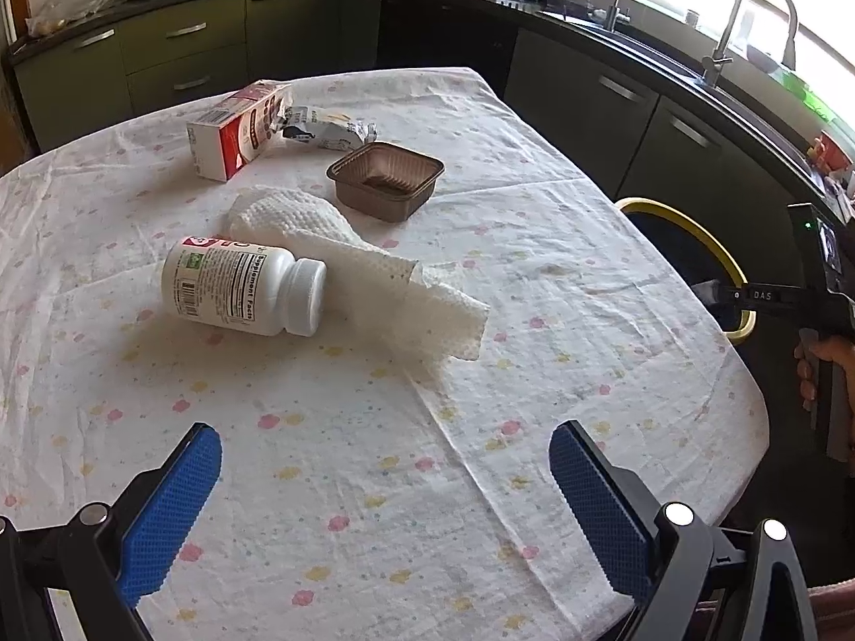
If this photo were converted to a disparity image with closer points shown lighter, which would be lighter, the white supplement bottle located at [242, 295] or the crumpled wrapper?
the white supplement bottle
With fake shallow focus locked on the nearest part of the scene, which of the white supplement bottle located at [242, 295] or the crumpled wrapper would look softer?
the crumpled wrapper
